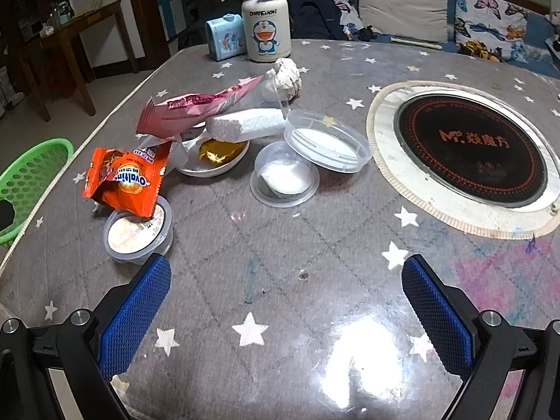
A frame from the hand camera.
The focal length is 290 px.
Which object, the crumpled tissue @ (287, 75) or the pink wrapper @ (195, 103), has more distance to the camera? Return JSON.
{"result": "crumpled tissue"}
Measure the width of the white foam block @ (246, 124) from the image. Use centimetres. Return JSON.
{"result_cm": 2.8}
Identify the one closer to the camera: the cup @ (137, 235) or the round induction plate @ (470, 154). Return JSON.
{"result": "cup"}
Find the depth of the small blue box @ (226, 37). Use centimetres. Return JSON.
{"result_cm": 51.8}
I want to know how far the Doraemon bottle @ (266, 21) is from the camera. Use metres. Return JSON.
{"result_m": 0.454}
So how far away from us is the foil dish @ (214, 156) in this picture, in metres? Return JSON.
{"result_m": 0.284}
